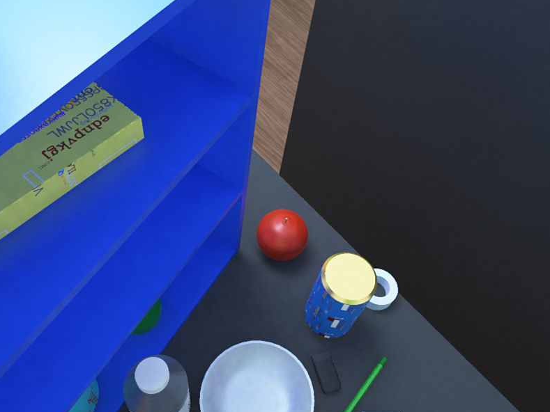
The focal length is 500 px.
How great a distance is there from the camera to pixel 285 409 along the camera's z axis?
595mm

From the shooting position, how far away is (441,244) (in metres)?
0.908

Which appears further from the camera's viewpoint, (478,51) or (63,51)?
(478,51)

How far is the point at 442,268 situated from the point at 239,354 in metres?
0.492

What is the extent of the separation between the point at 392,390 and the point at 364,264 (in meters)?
0.176

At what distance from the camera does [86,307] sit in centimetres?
47.6

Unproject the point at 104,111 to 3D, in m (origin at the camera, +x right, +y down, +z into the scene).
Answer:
(-0.131, -0.073, 0.384)

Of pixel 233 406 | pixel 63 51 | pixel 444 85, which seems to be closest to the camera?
pixel 63 51

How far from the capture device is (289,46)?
1890 mm

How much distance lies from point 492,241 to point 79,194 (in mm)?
665

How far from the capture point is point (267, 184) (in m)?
0.778

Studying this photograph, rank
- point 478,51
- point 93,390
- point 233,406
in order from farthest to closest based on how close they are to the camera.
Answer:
point 478,51 > point 233,406 > point 93,390

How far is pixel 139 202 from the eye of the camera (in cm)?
37.3

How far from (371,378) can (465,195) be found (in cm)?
34.6

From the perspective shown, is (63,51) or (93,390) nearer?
(63,51)

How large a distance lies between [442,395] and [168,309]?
1.194ft

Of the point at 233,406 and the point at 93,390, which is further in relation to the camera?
the point at 233,406

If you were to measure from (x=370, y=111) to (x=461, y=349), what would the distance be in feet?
1.741

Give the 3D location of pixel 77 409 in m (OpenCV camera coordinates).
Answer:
(-0.201, 0.207, 0.509)

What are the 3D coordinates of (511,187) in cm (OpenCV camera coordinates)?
(34.3, -2.7, 72.7)

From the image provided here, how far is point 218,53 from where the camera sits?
435 mm

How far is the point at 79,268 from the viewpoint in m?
0.338

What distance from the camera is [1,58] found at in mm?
231
